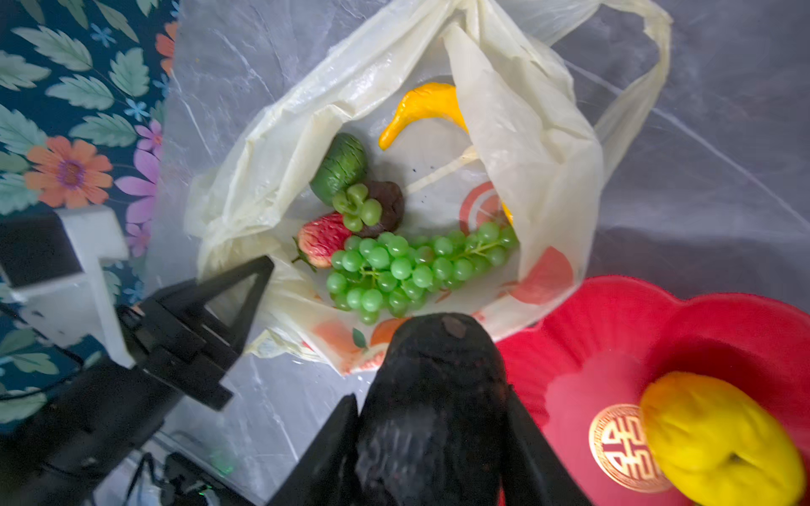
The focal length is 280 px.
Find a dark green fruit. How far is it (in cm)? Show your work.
Location: (341, 169)
Endpoints: (324, 203), (358, 140)
Size in the image = sqrt((358 - 324)**2 + (203 - 140)**2) = 72 px
Actual size ~ 7.0 cm
Distance = focal length * actual size / size in the image = 280 * 7.0 / 72 = 27.2 cm
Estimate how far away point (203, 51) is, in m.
0.450
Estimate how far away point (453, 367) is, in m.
0.077
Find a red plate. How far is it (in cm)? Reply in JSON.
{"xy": [622, 334], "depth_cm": 22.0}
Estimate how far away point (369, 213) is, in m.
0.253
